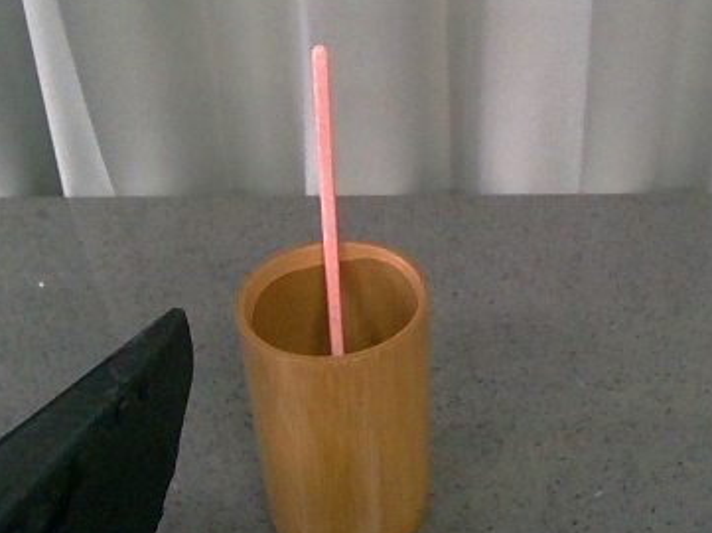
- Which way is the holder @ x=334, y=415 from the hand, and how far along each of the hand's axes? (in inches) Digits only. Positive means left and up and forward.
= (2.0, -7.1, 5.8)
